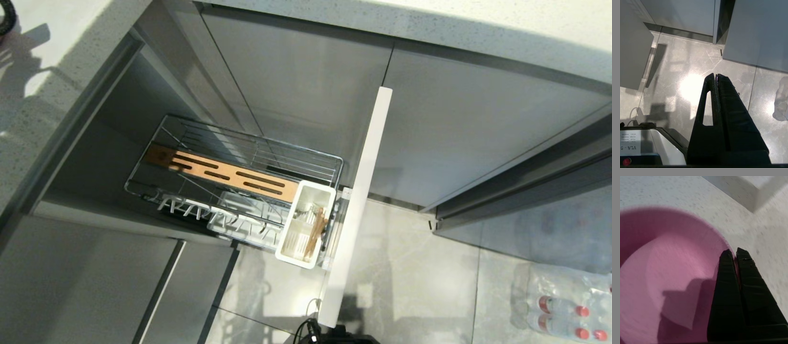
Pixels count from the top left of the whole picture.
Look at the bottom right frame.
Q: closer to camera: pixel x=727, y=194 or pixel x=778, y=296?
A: pixel x=778, y=296
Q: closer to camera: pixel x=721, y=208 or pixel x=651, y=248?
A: pixel x=651, y=248
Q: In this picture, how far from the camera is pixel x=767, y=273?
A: 17.1 centimeters
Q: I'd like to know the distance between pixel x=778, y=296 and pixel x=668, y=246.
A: 13.5 centimeters
